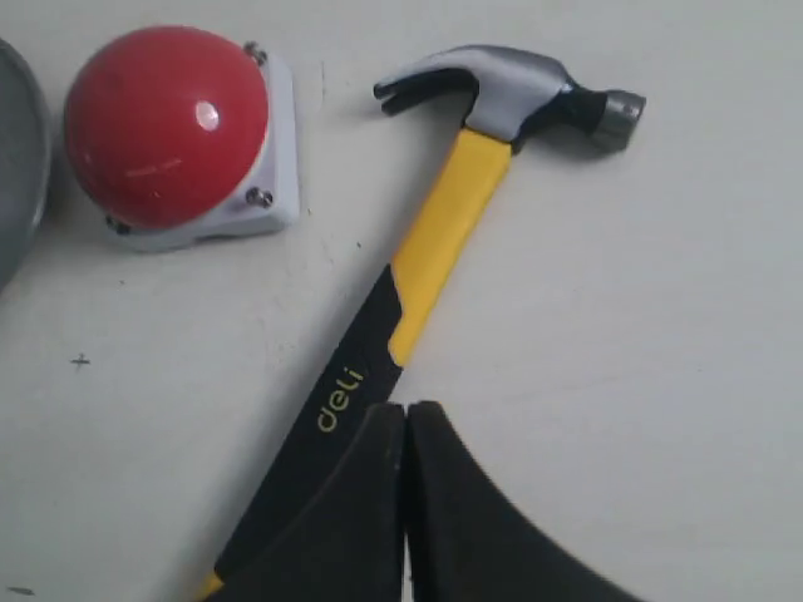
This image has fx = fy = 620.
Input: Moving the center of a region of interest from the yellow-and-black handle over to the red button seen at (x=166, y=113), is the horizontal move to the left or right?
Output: left
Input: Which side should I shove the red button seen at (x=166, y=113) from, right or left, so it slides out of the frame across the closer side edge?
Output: right
